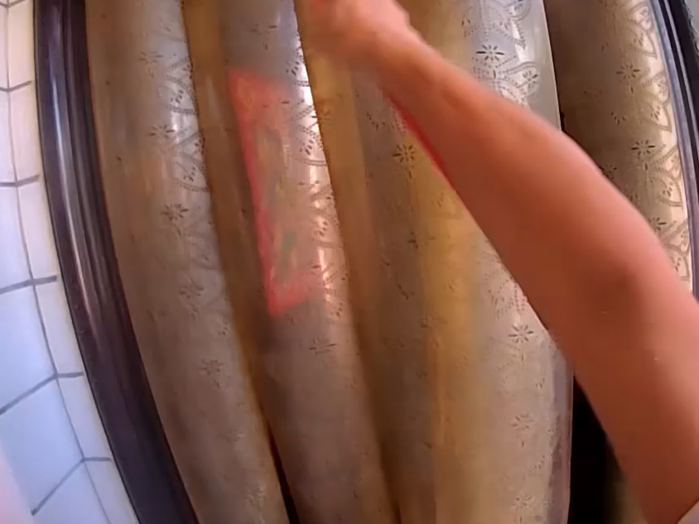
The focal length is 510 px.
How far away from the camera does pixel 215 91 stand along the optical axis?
608 millimetres

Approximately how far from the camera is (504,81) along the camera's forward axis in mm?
489

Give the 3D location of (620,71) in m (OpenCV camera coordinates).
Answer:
(0.333, -0.231, 0.530)

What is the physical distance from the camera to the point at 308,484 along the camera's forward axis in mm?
634

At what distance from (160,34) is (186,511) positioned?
0.641m

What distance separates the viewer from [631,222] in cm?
21.4

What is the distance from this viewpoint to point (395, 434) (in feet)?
2.018

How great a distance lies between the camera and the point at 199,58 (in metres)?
0.593

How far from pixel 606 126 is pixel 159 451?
0.720 metres

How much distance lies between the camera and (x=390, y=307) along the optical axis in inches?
23.32

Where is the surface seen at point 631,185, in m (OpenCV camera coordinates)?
(0.351, -0.093, 0.560)

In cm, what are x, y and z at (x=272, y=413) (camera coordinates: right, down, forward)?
(-9.7, 19.3, 62.7)

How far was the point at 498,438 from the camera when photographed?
0.485 meters

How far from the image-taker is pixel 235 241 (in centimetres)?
62.8
